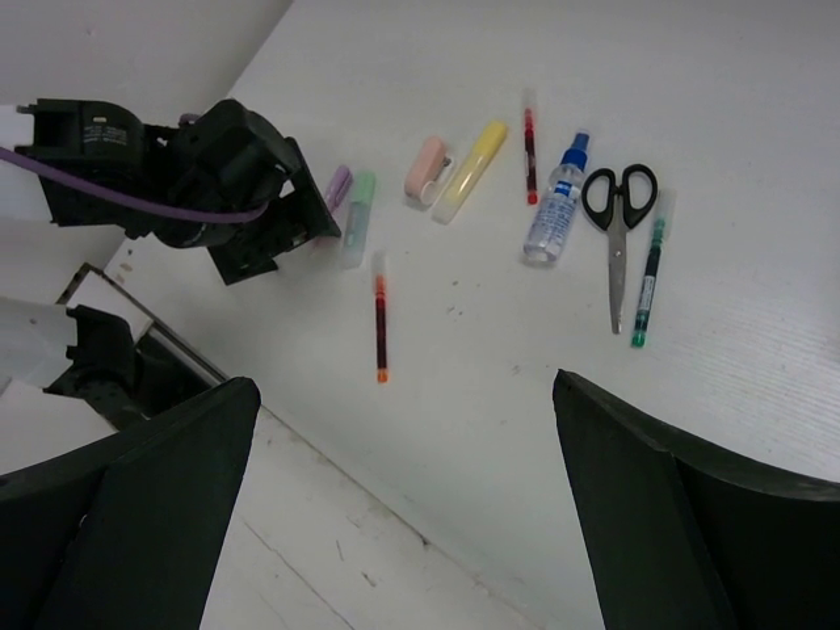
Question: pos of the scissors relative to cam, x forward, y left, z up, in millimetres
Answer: (455, -174, 90)

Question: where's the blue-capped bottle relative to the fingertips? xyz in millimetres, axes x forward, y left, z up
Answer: (303, -119, 102)

